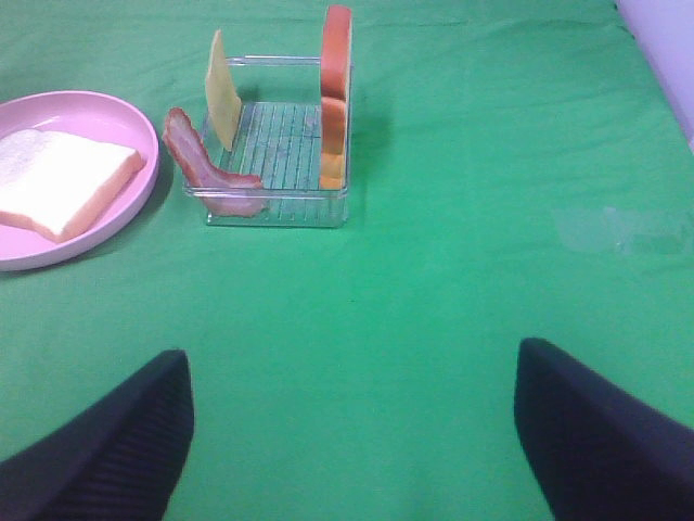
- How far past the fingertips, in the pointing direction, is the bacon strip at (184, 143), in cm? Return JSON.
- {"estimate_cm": 33.6}
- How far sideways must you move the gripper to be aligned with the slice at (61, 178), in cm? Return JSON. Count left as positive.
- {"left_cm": 23.8}
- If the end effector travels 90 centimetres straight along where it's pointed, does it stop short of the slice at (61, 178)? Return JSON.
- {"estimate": false}
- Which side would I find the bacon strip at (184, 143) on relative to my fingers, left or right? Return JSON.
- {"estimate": "left"}
